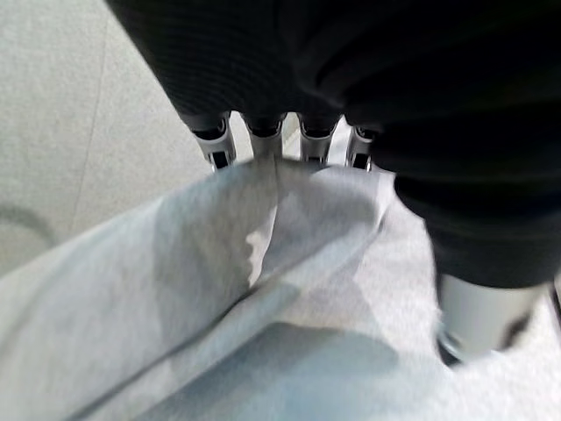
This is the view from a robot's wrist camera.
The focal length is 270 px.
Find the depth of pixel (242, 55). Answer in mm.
Approx. 60 mm
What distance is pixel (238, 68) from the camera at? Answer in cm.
Approx. 6.4 cm
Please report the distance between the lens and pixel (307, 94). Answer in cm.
Approx. 7.3 cm
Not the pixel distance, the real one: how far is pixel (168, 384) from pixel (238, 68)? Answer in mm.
Approx. 132 mm
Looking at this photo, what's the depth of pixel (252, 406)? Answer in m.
Approx. 0.137 m
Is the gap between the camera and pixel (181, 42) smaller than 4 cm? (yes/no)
No
